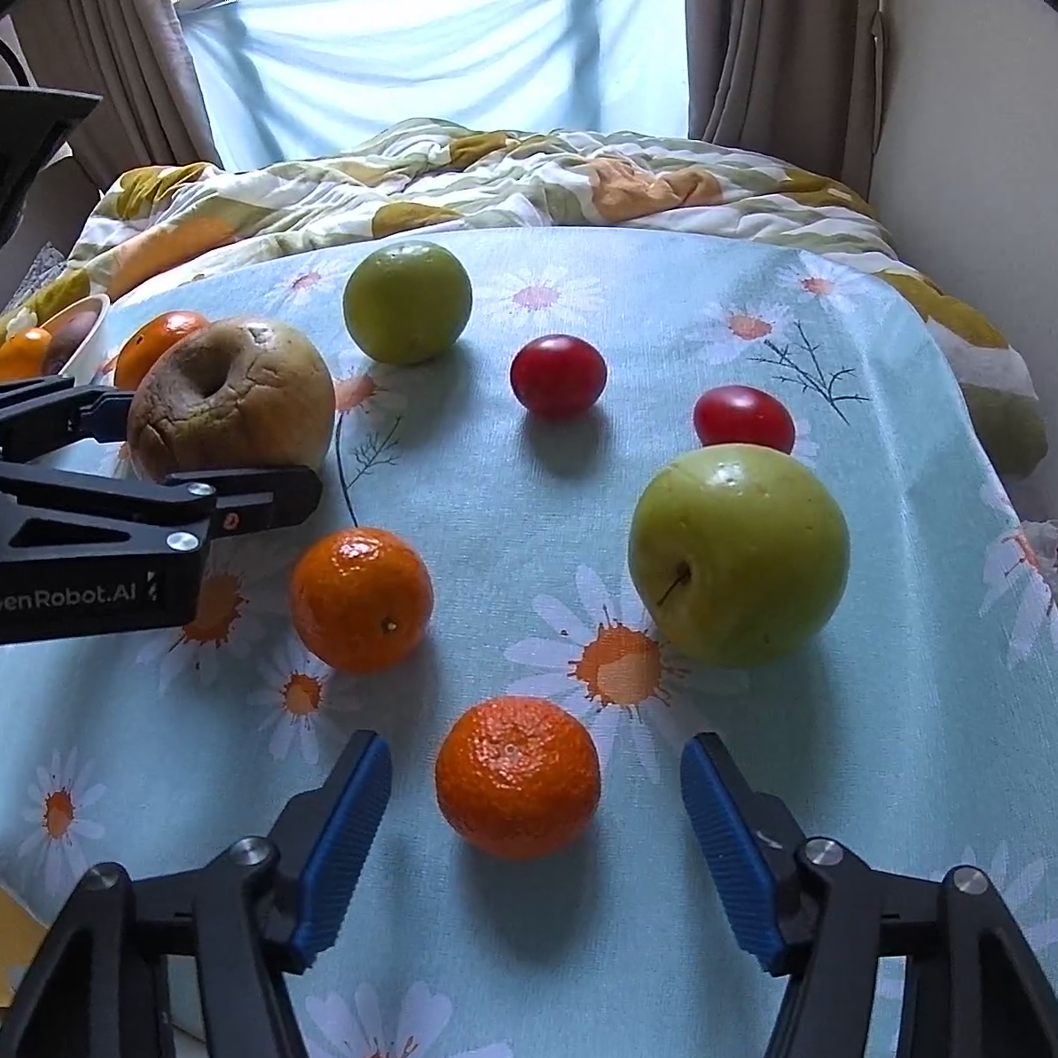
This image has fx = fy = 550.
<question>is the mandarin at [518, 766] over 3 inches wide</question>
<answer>nope</answer>
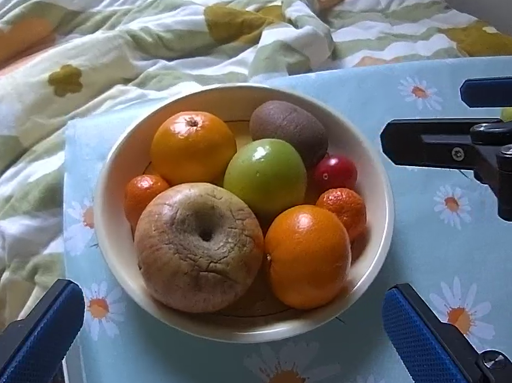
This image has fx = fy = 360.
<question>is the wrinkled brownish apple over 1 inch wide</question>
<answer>yep</answer>
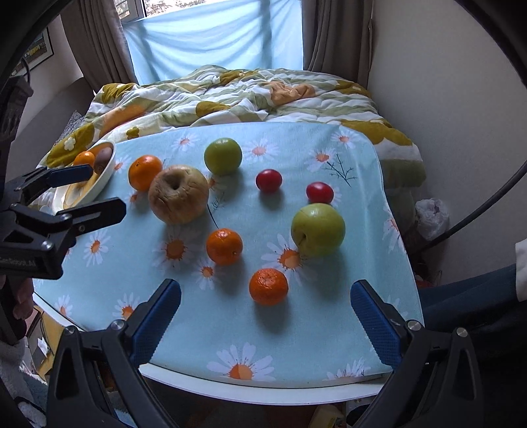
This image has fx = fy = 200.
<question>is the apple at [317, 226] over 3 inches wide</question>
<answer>nope</answer>
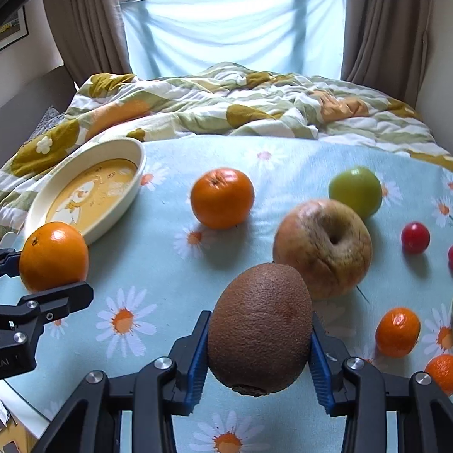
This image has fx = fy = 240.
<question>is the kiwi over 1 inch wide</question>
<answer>yep</answer>
